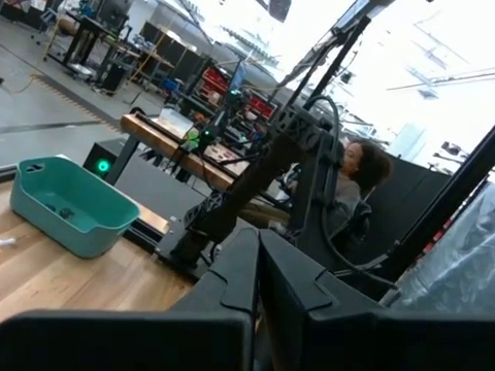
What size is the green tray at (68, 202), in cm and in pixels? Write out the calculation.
True size ≈ 21.1 cm
Edge pixels: (17, 167), (118, 237)
Size in pixels = √((118 − 17)² + (237 − 167)²) = 123 px
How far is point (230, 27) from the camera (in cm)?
488.2
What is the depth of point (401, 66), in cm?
459.6
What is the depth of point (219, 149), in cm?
212.0
